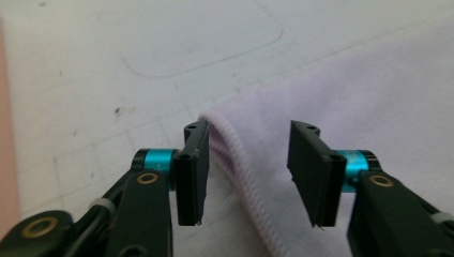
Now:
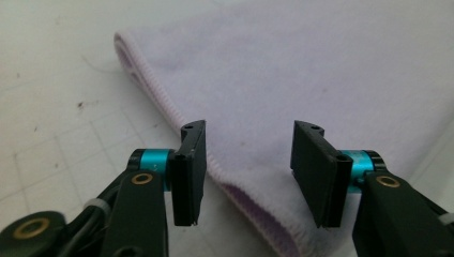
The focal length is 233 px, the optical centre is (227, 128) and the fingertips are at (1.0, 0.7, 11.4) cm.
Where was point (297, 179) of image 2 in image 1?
[349, 238]
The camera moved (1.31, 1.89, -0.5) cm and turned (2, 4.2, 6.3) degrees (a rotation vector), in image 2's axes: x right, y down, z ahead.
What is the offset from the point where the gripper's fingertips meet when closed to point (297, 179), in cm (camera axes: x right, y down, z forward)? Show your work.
Same point in image 1: (349, 238)
Lens distortion: small
With the camera's turn undone = (349, 238) rotated by (-2, -4.2, -6.3) degrees = (341, 231)
Shift in y = 231 - 179 = 52 px
Pixels from centre = 231 - 128 = 103 px
Depth = (focal length * move down - pixels from centre * move ahead) / shift = (233 * 1.89 - 103 * (-0.5)) / 52 = (440.37 - (-51.5)) / 52 = 491.87 / 52 = 9.5 cm
Right of the camera = (x - centre x) * depth / focal length = (297 - 227) * 9.5 / 233 = 2.9 cm
Down from the camera = (y - centre y) * depth / focal length = (179 - 128) * 9.5 / 233 = 2.1 cm
From the fingertips = (right, down, depth) - fingertips = (2.9, 2.1, 9.5) - (1.0, 0.7, 11.4) = (1.9, 1.4, -1.9) cm
If I closed now, would that point be between the fingertips? yes
